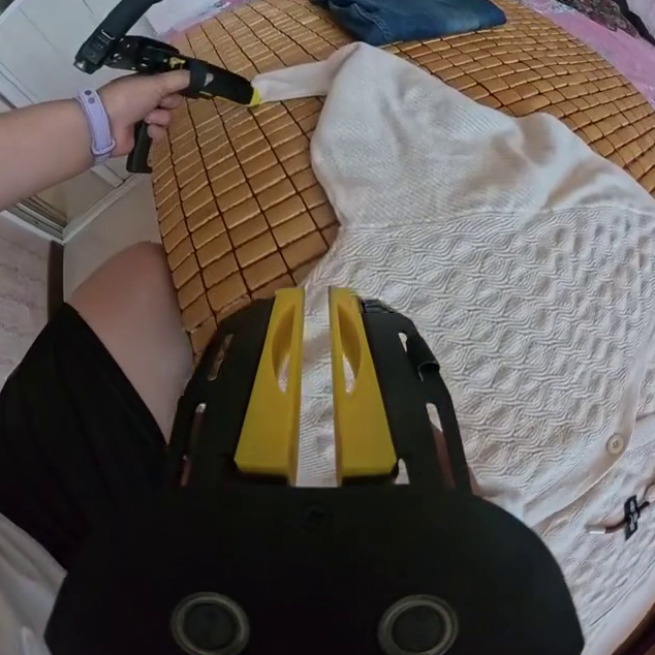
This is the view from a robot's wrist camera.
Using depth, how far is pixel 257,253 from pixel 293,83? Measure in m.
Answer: 0.231 meters.
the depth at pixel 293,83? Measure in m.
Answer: 0.265 meters.
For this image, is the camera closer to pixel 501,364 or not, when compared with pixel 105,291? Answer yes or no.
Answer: Yes.
